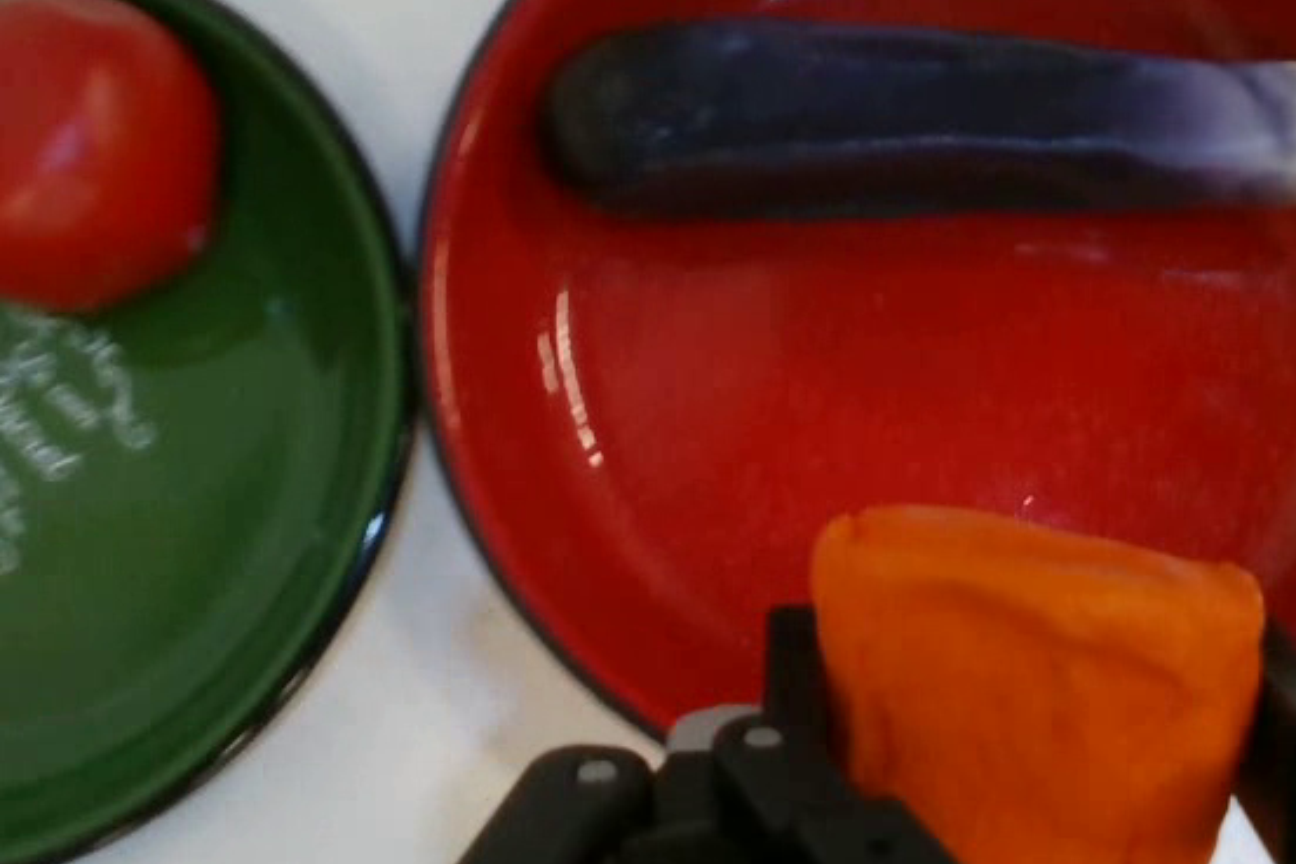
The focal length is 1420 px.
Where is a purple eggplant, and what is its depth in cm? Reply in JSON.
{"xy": [940, 116], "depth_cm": 32.6}
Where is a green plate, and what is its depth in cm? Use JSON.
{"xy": [210, 613], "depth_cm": 34.7}
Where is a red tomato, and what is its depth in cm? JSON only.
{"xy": [95, 144], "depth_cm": 31.5}
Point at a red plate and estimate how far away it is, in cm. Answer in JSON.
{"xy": [707, 449], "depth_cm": 34.9}
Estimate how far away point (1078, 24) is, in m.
0.364
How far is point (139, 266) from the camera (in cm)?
33.7
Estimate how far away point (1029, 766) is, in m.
0.151
